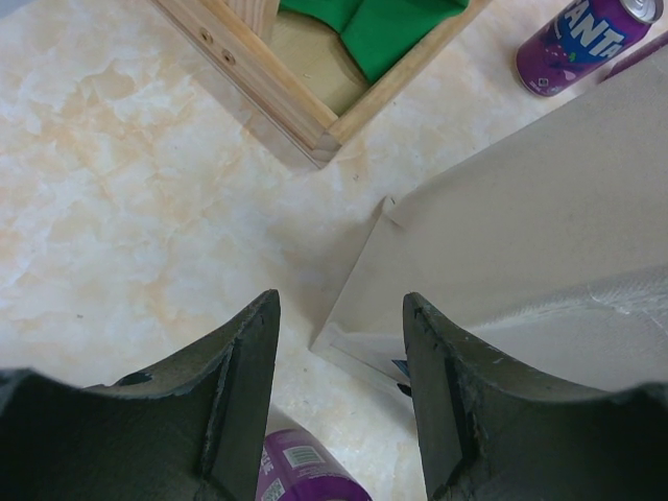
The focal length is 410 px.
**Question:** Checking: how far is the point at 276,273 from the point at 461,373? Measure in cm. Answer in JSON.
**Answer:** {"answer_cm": 24.9}

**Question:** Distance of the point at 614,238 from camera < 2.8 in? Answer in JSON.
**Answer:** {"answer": false}

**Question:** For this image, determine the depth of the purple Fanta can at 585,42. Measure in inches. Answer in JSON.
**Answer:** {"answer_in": 14.2}

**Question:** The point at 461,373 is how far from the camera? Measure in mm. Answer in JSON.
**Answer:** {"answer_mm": 79}

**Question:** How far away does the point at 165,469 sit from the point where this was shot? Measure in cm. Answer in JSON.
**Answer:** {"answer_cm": 6.1}

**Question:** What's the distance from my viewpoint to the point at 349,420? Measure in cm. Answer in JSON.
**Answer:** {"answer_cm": 31.5}

